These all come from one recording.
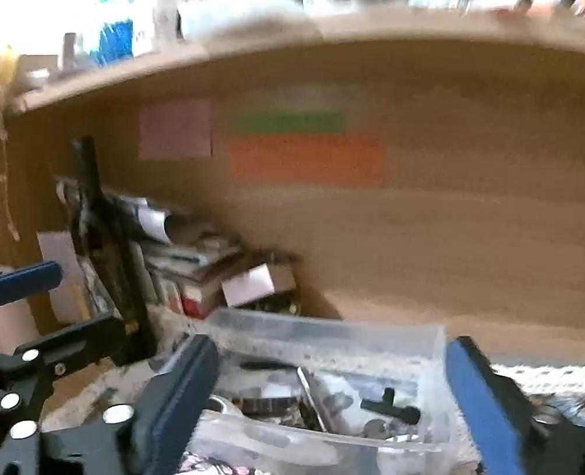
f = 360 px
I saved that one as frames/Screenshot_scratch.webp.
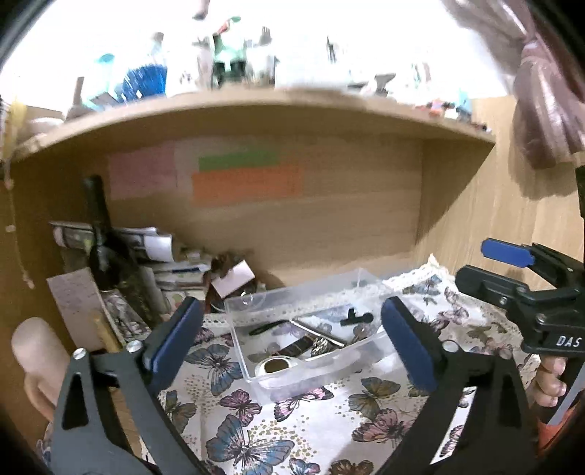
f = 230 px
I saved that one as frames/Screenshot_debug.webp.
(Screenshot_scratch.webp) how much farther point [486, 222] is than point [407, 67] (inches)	3.8
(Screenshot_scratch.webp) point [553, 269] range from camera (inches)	13.7
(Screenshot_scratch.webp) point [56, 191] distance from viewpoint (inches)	18.0
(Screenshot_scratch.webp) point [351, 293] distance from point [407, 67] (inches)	11.6
